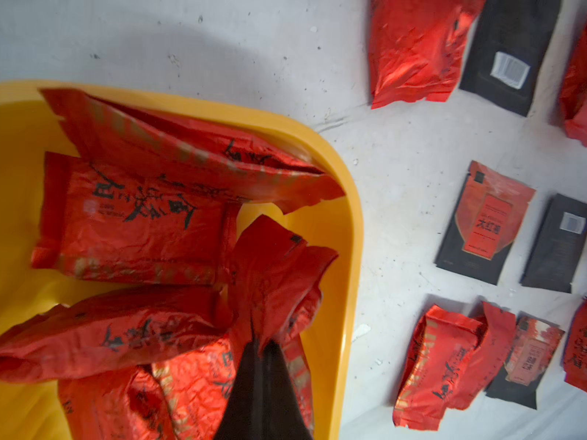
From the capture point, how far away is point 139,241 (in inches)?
4.55

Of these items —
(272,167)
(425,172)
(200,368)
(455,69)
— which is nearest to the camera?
(272,167)

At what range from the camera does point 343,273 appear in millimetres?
120

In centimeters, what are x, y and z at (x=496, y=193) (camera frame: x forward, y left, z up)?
(23.4, -17.2, 2.1)

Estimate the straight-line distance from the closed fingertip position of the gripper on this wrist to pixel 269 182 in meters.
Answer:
0.063

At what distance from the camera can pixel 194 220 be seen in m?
0.126

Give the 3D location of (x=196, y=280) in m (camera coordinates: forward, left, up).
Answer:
(0.129, 0.053, -0.031)

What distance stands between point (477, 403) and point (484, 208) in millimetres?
205

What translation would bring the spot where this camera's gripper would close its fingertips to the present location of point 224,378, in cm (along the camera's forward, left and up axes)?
(4.7, 3.0, -3.8)

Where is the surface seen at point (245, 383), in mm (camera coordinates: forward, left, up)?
(70, 14, -44)

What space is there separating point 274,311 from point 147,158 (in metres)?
0.069

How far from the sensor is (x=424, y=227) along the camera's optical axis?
218mm

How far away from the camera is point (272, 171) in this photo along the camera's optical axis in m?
0.090

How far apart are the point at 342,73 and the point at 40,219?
0.608ft

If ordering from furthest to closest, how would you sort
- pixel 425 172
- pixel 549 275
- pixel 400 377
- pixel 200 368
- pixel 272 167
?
pixel 549 275 > pixel 400 377 > pixel 425 172 > pixel 200 368 > pixel 272 167

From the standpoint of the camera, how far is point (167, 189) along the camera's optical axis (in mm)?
118

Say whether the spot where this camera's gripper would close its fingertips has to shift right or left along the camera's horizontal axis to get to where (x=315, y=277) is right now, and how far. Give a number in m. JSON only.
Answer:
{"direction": "right", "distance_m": 0.018}

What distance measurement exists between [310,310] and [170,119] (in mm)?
74

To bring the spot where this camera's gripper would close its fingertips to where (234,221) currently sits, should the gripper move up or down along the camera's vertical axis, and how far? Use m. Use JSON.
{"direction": "up", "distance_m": 0.048}

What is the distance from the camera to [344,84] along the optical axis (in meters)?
0.169

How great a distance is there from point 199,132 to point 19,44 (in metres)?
0.117

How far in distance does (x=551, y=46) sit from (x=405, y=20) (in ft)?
0.555

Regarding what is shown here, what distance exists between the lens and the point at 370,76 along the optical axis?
17.5cm

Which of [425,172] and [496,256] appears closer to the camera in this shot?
[425,172]

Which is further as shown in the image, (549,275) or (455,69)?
(549,275)

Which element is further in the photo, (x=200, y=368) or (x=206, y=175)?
(x=200, y=368)

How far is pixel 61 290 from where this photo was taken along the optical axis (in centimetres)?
12.6
